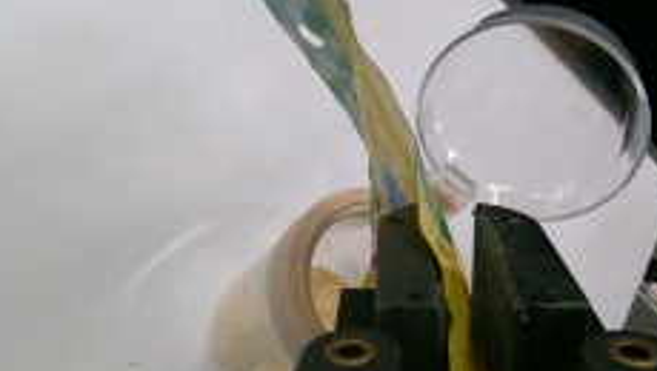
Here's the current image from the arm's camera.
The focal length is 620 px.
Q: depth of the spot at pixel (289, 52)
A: The spot at pixel (289, 52) appears at a camera distance of 374 millimeters.
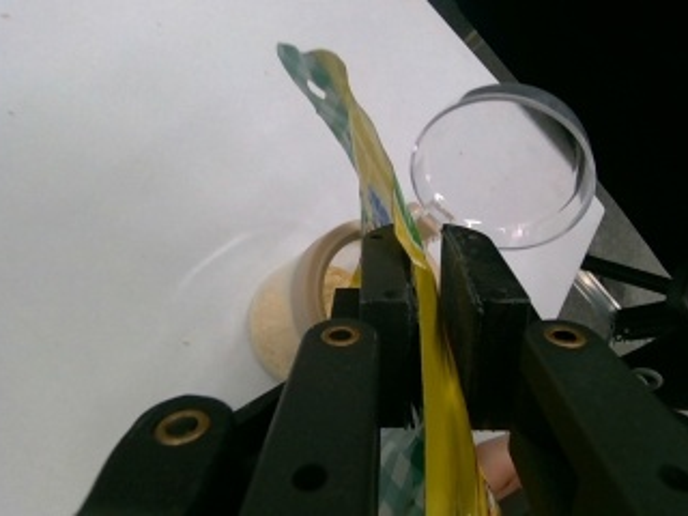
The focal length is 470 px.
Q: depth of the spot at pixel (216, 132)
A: The spot at pixel (216, 132) appears at a camera distance of 310 millimeters.
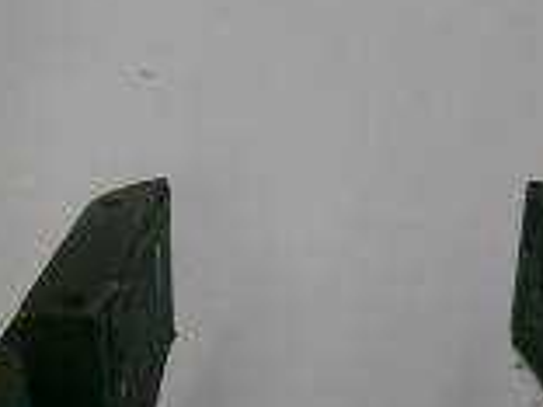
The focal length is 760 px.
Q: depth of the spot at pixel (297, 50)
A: The spot at pixel (297, 50) appears at a camera distance of 208 millimeters.
